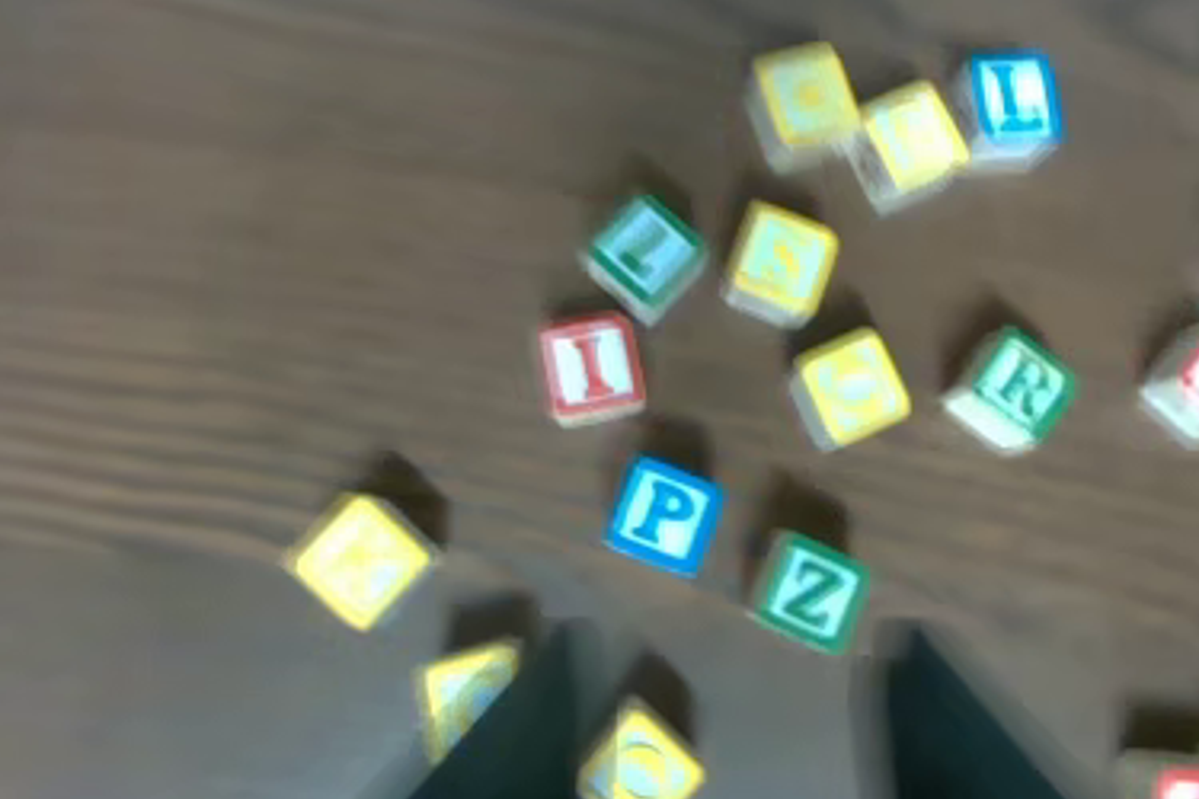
[request] Teleop here, how wide is the yellow block near (356, 560) so I can set the jaws? No need to be exact.
[reply] I'd say 0.03 m.
[request] Measure the width of the green block near (813, 580) from the image. No need to be exact.
[reply] Approximately 0.03 m.
[request] Tell me the distance from the viewpoint to the yellow block near (356, 560). No need to be exact.
[reply] 0.32 m from the camera.
[request] How wide must the gripper open to fit around the blue block near (669, 503)? No need to be exact.
[reply] About 0.03 m across.
